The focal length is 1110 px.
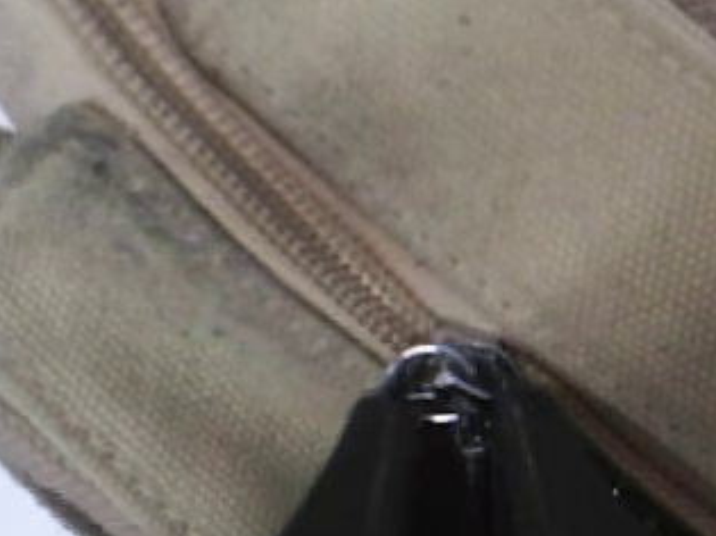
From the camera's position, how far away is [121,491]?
0.113 meters

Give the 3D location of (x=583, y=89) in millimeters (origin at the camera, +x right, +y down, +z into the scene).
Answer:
(22, -18, 109)

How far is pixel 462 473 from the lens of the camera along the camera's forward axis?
0.359ft

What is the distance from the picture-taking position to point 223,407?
0.382ft

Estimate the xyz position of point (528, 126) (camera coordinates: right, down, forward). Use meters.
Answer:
(0.017, -0.014, 0.111)

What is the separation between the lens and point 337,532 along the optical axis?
92 mm

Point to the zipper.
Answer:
(173,103)

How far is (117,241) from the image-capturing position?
11.7 centimetres

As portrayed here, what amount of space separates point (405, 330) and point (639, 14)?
0.040m

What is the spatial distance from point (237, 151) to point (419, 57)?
0.070 feet

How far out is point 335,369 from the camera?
0.382 ft

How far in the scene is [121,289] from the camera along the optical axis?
4.59 inches

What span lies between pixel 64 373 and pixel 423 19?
0.050m

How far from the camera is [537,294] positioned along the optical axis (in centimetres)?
11.2
